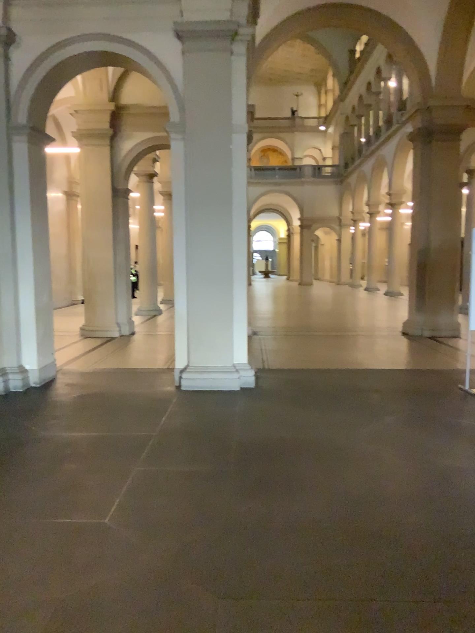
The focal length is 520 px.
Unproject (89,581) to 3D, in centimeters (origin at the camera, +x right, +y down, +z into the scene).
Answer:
(-71, 131, 252)

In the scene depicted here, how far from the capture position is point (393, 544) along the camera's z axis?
9.32ft

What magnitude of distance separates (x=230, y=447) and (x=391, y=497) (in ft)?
4.61

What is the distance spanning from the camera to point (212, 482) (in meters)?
3.64

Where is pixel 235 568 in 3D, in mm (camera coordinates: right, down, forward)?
(-7, 1296, 2615)

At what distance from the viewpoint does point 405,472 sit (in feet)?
12.4

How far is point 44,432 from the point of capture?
465cm

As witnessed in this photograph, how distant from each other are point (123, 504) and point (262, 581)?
3.79 feet

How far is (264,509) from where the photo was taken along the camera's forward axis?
10.6 feet

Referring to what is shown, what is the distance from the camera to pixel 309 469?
3844 millimetres

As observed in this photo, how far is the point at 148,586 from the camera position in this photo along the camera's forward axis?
248 centimetres

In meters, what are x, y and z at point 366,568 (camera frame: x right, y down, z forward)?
(0.65, 1.30, 2.62)

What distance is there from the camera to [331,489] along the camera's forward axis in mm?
3508

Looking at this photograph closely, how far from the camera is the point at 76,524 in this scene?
10.1ft
